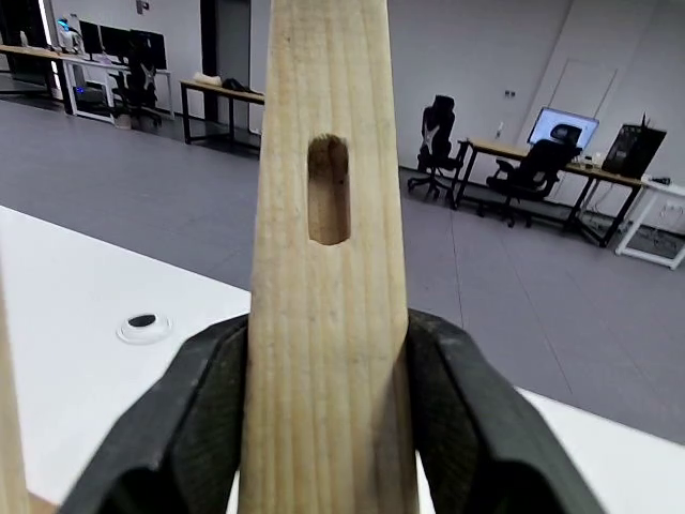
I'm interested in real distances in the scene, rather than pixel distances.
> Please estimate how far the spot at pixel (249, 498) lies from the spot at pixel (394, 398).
3.8 cm
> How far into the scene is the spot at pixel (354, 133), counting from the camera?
9.0 cm
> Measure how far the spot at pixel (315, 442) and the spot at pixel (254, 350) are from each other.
2.5 cm
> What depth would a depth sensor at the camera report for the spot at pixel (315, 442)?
7.2 cm
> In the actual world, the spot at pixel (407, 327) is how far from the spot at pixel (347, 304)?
1.6 cm
